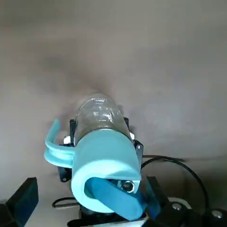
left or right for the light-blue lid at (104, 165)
Right
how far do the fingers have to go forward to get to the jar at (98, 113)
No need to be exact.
0.08 meters
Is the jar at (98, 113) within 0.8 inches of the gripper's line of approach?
No
